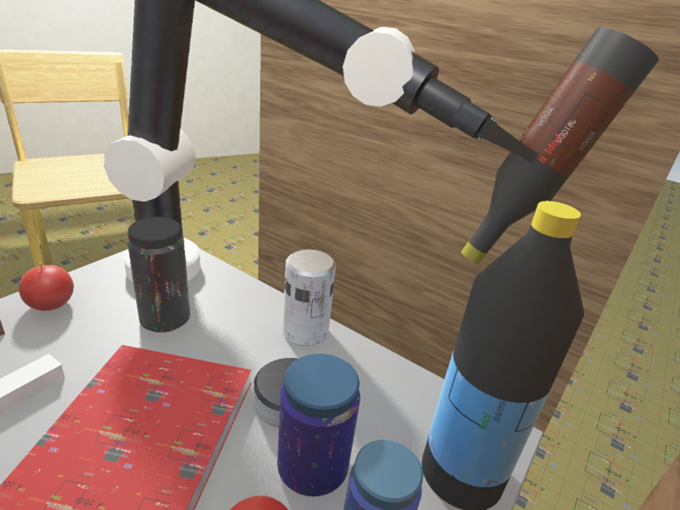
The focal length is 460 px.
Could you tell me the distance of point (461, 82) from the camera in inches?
27.94

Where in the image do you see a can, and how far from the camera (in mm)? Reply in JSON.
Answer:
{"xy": [308, 297], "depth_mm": 599}

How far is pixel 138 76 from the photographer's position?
58.7 cm

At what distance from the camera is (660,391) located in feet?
5.53

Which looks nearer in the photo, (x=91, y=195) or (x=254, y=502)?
(x=254, y=502)

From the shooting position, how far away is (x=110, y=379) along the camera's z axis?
531 millimetres

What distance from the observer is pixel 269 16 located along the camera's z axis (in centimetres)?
55.6

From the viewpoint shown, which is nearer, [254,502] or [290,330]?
[254,502]

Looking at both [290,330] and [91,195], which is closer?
[290,330]

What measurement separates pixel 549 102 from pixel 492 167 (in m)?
0.19

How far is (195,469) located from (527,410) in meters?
0.31

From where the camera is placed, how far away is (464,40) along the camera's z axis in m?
0.69

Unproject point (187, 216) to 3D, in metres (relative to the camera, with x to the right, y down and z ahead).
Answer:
(-0.823, -0.209, 2.500)

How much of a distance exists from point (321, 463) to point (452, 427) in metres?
0.12

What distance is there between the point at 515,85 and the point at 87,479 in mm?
705

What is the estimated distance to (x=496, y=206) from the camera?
1.938 ft

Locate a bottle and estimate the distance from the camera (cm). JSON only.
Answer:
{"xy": [564, 131], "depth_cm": 52.9}

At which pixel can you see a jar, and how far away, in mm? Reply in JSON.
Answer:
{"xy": [159, 274], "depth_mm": 588}

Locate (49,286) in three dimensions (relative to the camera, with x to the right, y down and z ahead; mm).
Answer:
(-393, 42, 627)

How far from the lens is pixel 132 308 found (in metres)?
0.68
